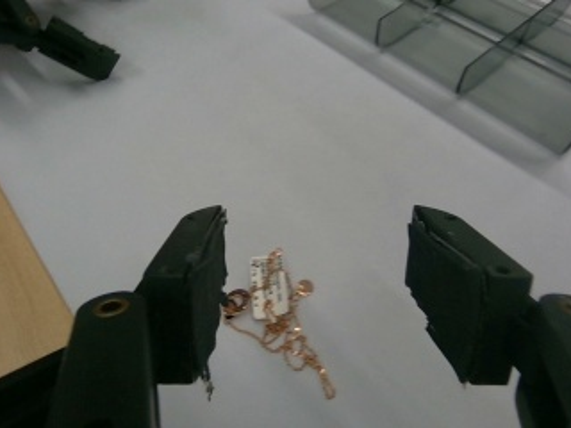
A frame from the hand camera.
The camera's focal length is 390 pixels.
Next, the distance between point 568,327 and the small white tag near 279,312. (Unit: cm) approx. 11.4 centimeters
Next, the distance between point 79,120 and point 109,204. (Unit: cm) approx. 7.0 centimeters
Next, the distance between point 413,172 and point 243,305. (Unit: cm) approx. 10.8 centimeters
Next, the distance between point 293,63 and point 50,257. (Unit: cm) approx. 17.7 centimeters
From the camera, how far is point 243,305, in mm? approx. 167 millimeters
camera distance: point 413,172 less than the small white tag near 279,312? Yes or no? no
